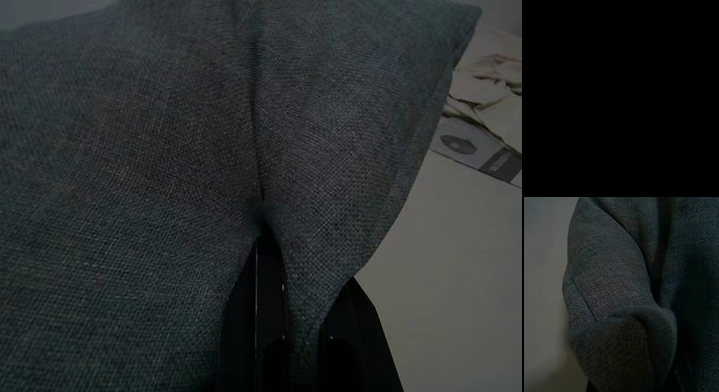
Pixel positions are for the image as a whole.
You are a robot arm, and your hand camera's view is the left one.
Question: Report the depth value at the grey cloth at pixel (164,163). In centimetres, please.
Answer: Around 8.7 centimetres

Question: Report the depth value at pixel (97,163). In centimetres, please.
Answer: Around 8.1 centimetres

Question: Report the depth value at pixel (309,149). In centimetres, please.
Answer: Around 8.9 centimetres

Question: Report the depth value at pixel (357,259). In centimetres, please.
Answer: Around 7.4 centimetres

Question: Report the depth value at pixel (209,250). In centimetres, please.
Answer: Around 8.8 centimetres

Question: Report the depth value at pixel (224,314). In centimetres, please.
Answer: Around 7.4 centimetres

